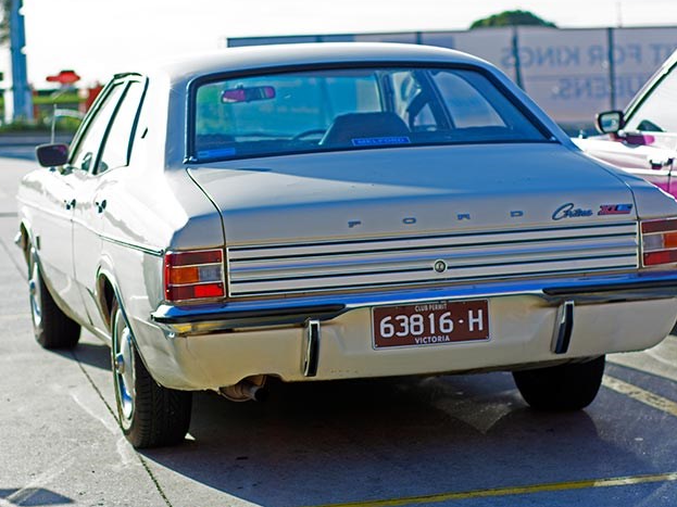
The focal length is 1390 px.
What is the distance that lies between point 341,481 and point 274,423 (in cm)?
99

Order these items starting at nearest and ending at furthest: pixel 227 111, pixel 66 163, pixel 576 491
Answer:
1. pixel 576 491
2. pixel 227 111
3. pixel 66 163

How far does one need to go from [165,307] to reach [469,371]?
44.8 inches

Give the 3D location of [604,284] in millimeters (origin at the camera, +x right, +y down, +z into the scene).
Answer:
(946, 112, 4963)

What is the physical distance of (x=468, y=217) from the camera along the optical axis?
4.85m

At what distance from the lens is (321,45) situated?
6252 mm

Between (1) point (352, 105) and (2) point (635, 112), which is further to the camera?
(2) point (635, 112)

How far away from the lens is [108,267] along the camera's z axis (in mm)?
5589

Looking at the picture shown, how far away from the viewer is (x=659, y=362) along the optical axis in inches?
282

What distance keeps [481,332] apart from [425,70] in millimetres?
1597

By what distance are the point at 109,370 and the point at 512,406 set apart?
2279 mm

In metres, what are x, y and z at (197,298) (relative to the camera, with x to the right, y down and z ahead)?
(-0.48, 0.15, 4.69)

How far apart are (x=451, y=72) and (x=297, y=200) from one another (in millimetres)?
1528

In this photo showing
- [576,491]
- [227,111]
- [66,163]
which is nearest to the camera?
[576,491]

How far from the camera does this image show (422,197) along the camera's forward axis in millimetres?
4854

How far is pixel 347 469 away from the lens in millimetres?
5183

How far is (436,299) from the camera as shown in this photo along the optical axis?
4796 mm

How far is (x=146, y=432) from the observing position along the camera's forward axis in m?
5.44

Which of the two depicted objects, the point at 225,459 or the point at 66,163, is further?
the point at 66,163

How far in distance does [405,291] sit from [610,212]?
81 centimetres

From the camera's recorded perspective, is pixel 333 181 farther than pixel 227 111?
No

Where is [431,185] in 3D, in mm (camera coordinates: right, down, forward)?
(333, -244, 4968)

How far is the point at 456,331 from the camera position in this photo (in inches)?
191
